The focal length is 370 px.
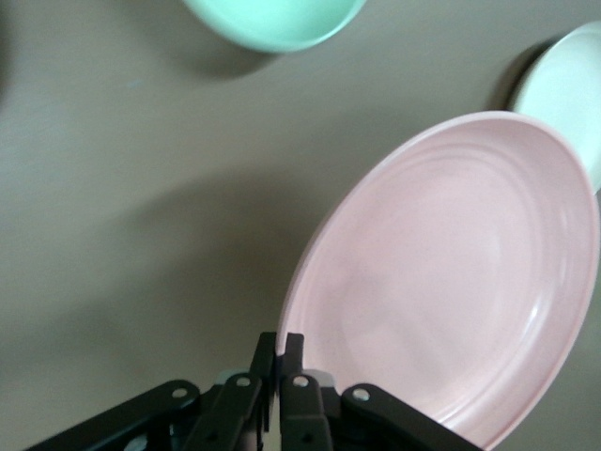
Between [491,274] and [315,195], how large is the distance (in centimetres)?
15.6

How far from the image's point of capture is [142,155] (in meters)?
0.256

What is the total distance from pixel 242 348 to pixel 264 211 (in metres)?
0.126

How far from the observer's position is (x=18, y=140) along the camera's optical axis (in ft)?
0.742

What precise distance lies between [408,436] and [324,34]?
231 millimetres

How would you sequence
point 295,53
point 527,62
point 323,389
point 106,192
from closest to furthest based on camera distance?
point 323,389 → point 106,192 → point 295,53 → point 527,62

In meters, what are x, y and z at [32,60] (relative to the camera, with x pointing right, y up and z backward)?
(-0.164, 0.102, -0.219)

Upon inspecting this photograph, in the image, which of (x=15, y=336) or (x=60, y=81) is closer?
(x=60, y=81)

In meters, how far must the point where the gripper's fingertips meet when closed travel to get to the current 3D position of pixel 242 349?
0.176

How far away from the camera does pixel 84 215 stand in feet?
0.825

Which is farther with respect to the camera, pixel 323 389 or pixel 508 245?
pixel 508 245

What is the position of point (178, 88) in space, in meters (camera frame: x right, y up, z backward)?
(-0.087, 0.099, -0.254)

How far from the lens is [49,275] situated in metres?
0.252

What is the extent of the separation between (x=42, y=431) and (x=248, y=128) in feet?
0.925

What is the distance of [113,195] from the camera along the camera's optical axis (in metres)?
0.255

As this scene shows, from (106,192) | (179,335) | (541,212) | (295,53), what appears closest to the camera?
(541,212)

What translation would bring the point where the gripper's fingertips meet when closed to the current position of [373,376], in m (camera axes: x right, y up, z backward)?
(0.048, -0.017, -0.031)

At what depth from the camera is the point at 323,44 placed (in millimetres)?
285

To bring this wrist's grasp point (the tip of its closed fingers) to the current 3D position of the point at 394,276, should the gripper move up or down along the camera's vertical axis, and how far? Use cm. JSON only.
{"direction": "up", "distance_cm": 3.8}

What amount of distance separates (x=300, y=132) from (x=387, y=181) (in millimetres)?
148

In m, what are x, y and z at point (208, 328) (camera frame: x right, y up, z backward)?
(-0.081, -0.084, -0.310)

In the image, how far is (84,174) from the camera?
0.245 metres

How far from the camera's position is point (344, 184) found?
326 mm

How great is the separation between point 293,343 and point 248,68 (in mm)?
208

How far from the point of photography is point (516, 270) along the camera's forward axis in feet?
0.707

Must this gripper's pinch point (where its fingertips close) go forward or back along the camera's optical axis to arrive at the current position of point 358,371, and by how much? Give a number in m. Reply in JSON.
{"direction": "forward", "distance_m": 0.026}

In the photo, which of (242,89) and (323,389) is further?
(242,89)
